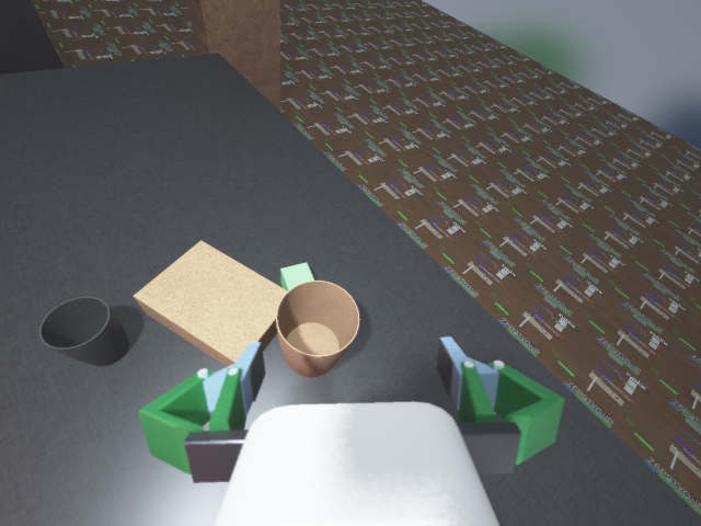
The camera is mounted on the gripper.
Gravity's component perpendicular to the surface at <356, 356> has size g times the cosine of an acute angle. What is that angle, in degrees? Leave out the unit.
0
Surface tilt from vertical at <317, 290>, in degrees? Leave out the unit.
3
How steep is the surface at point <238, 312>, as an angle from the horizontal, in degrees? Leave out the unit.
0
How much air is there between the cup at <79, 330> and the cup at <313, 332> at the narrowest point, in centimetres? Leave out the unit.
16.3
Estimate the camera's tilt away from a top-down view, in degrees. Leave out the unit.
38
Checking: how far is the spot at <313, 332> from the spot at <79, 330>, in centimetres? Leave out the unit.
25.8
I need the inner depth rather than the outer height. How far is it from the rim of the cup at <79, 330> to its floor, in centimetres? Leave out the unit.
7.0
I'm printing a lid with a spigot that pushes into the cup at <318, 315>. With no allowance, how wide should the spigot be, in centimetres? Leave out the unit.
8.4
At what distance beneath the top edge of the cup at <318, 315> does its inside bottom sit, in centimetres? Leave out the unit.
9.1
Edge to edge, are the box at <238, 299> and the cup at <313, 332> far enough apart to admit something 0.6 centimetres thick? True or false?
true
